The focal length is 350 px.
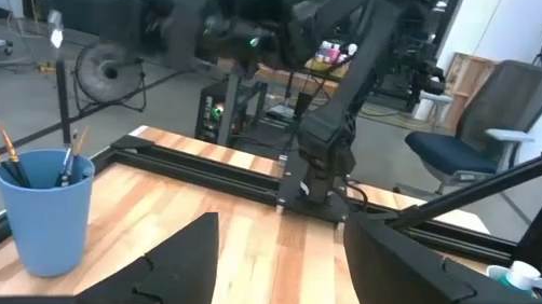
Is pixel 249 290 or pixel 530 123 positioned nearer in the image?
pixel 249 290

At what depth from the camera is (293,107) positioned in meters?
3.369

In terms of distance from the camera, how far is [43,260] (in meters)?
0.348

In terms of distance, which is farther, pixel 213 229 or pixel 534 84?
pixel 534 84

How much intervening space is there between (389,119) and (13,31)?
4706mm

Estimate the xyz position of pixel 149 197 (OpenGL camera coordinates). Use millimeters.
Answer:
(-192, -73, -543)

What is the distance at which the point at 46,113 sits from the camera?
8.736ft

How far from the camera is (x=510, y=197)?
299.6 cm

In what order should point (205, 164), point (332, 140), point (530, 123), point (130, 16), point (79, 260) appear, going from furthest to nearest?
1. point (530, 123)
2. point (205, 164)
3. point (332, 140)
4. point (79, 260)
5. point (130, 16)

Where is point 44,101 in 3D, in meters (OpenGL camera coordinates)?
(-1.900, 0.422, -2.864)

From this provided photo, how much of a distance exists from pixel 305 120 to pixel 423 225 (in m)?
0.285

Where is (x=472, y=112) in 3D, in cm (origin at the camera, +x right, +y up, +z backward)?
(131.0, 25.4, -233.2)

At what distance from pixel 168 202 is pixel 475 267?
19.68 inches

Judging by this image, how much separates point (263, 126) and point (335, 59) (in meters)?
0.932

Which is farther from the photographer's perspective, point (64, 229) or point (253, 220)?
point (253, 220)

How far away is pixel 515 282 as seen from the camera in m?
0.402

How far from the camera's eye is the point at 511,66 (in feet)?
7.213

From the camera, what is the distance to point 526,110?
2.000m

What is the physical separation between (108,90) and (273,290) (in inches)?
116.78

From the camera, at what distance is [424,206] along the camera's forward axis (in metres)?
0.572

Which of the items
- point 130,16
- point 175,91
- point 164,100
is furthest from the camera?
point 175,91

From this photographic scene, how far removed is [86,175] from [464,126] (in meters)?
2.485

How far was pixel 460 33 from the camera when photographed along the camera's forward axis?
13.226 ft
